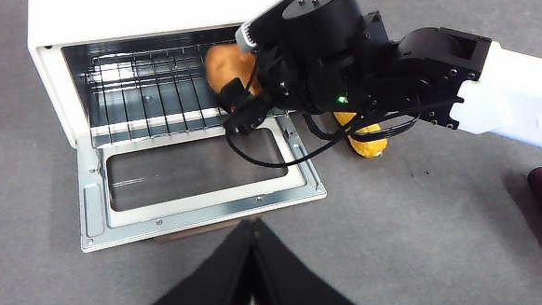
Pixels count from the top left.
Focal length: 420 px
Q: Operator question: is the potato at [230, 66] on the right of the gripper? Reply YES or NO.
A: NO.
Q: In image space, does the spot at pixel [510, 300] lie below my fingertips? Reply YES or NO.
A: YES.
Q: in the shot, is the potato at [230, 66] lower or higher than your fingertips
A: Higher.
